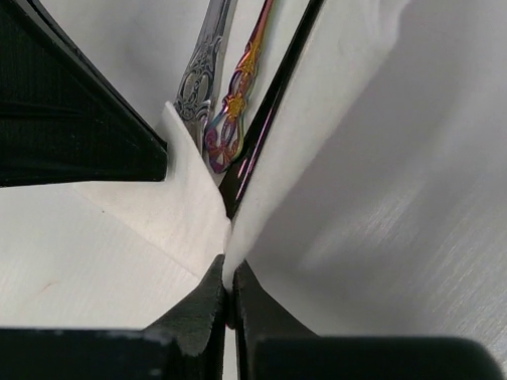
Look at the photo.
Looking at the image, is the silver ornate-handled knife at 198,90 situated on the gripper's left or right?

left

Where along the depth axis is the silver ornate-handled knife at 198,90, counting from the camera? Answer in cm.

16.5 cm

